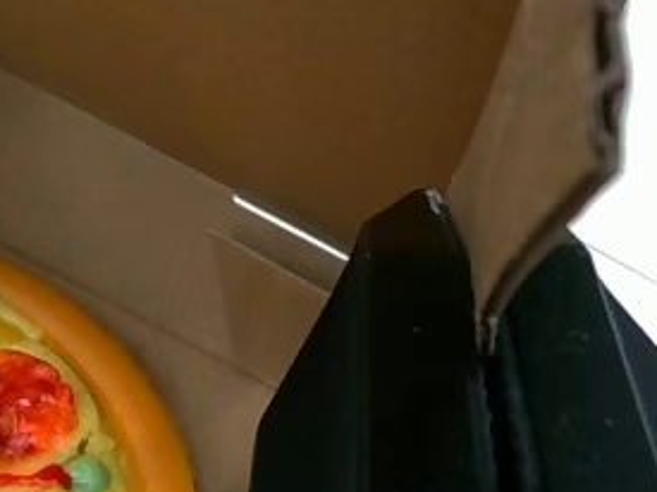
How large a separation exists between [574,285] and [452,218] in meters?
0.01

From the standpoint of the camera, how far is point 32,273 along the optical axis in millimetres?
231

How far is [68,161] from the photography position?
247 mm

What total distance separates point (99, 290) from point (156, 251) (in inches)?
0.64

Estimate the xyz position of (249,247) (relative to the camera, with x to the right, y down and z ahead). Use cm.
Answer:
(-1.8, 0.0, 21.7)

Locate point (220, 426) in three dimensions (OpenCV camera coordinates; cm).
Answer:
(-2.5, 4.2, 23.0)

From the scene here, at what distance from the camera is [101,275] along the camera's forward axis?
23.9 centimetres

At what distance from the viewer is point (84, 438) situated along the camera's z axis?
0.20 meters

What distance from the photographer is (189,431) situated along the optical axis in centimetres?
22.8

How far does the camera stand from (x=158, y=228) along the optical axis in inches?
9.52

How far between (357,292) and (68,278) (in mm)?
177

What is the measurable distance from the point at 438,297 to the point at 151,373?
0.554 ft

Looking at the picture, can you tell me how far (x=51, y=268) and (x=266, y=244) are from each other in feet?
0.20

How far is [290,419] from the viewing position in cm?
6.8

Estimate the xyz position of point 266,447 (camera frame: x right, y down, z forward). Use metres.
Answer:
(-0.004, 0.014, 0.068)

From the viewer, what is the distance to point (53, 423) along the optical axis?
0.20 meters

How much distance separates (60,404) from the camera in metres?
0.21
